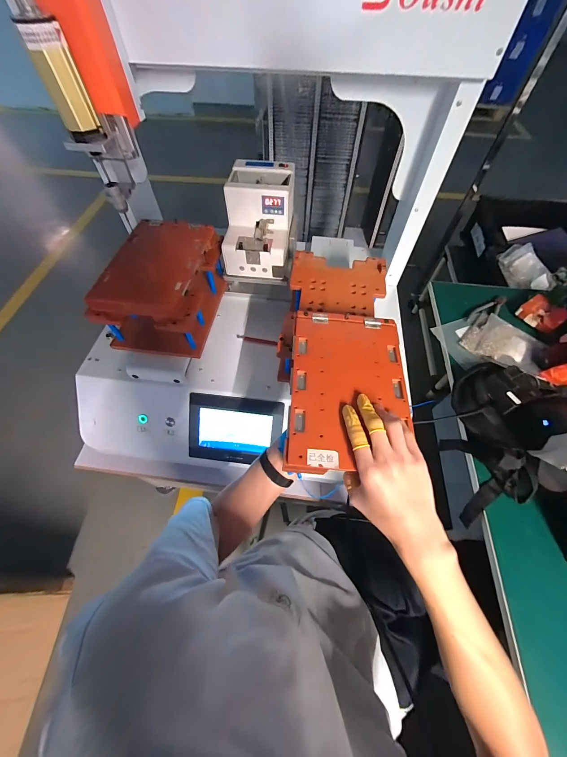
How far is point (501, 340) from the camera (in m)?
0.61
